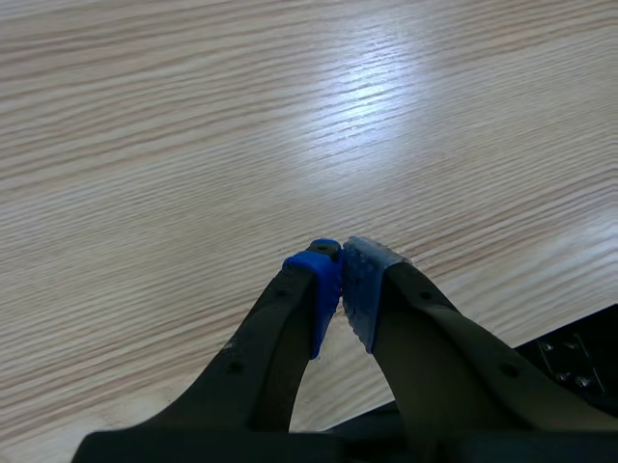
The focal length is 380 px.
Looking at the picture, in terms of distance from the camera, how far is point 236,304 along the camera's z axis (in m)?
0.144

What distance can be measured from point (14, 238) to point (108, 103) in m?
0.064

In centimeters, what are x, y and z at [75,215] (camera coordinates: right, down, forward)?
(-9.1, -0.9, 14.5)

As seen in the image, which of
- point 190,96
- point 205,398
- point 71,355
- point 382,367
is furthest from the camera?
point 190,96

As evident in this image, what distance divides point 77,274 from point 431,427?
0.431 ft

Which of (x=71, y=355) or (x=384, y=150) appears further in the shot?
(x=384, y=150)

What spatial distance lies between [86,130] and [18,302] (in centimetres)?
7.1

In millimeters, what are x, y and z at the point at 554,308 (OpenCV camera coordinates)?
(100, 29, 156)

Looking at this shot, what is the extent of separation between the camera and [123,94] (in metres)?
0.157

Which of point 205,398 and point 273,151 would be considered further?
point 273,151

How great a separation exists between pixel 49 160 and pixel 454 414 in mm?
165

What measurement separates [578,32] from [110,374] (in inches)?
10.11

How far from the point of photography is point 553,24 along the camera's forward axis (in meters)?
0.183

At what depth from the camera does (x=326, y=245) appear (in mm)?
118

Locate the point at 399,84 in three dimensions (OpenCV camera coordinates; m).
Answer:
(0.039, -0.069, 0.169)

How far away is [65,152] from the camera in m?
0.150

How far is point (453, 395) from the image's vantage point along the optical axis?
0.073 m

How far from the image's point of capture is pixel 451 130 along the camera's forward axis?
16.7 cm

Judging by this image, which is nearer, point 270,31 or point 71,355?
point 71,355

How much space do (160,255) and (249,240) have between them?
3.4 centimetres

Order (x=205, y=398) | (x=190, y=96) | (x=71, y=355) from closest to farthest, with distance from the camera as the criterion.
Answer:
(x=205, y=398) < (x=71, y=355) < (x=190, y=96)

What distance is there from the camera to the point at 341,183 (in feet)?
0.518

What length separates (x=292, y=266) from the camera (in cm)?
10.4
